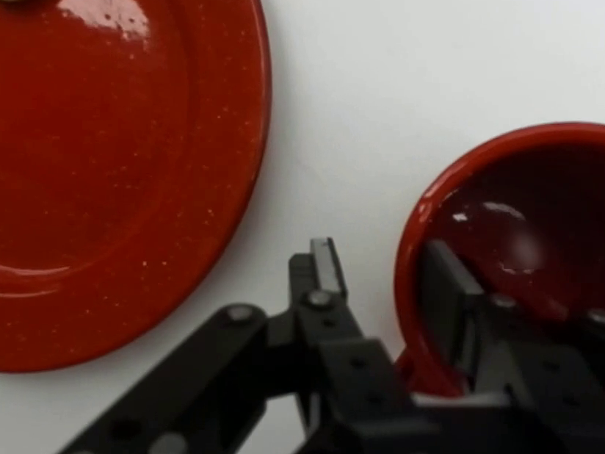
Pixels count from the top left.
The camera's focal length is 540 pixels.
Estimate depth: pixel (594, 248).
21.6 cm.
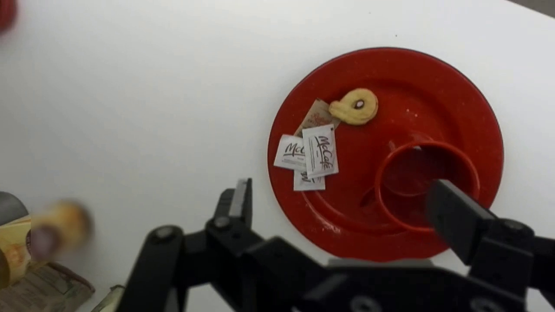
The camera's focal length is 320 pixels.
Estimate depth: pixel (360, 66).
35.7 cm.
